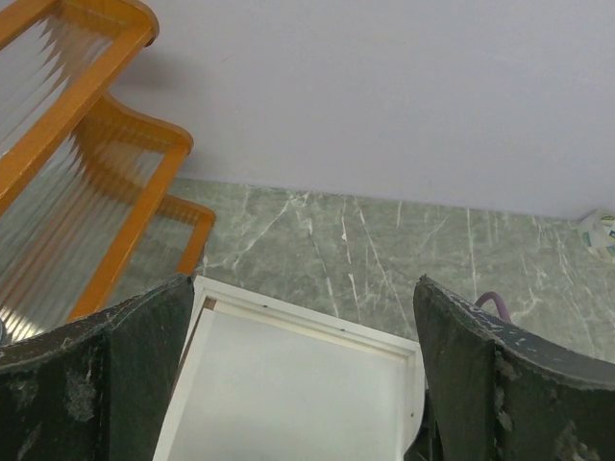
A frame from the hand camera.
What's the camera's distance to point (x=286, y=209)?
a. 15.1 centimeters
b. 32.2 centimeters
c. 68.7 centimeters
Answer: c
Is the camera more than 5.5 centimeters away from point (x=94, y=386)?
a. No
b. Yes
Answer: b
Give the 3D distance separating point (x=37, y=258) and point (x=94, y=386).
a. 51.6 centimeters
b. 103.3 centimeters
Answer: a
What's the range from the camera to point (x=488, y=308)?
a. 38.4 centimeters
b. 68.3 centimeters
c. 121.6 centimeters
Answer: b
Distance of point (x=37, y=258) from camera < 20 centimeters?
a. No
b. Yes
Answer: a
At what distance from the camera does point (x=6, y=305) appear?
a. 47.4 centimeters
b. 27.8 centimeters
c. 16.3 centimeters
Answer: a
